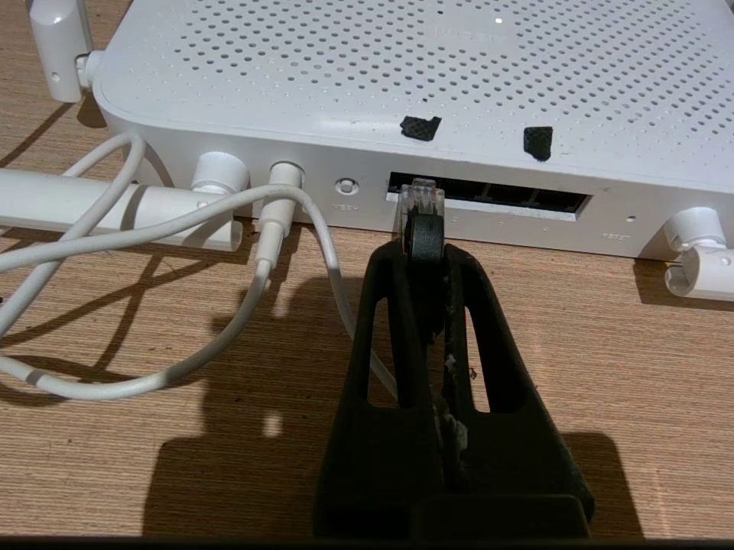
which nearer the spot at pixel column 206, row 221 or the spot at pixel column 664, row 37: The spot at pixel column 206, row 221.
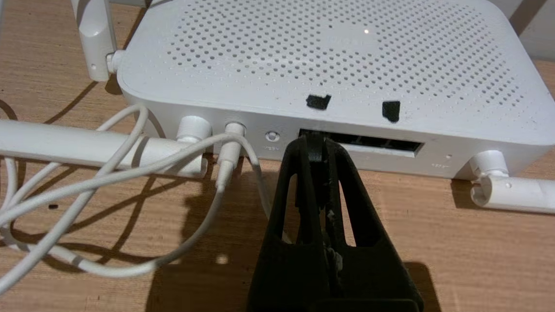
which nearer the spot at pixel column 497, row 78 or the spot at pixel column 27, row 40: The spot at pixel column 497, row 78.
